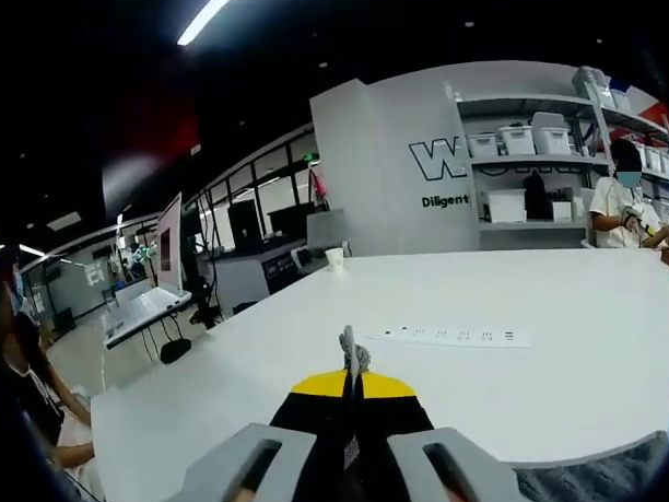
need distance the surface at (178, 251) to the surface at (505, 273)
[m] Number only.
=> 0.865
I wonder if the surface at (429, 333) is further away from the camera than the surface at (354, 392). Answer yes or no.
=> Yes.
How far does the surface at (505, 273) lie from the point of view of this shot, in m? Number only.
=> 0.528
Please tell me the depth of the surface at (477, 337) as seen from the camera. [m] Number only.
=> 0.316
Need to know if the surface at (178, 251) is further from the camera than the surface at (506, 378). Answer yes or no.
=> Yes.
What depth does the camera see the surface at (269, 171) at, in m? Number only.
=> 4.052
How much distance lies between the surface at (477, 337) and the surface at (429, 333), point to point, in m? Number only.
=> 0.091
